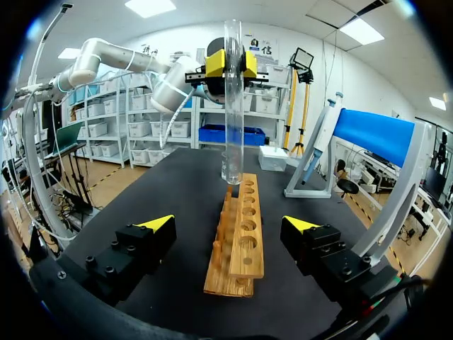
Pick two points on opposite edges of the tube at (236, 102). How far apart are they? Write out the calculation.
Actual size ≈ 1.8 cm
Edge pixels: (225, 102), (243, 102)
Size in the image = 243 - 225 = 18 px
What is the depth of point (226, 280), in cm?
16.5
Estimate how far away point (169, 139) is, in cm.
196.5
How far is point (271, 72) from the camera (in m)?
1.540
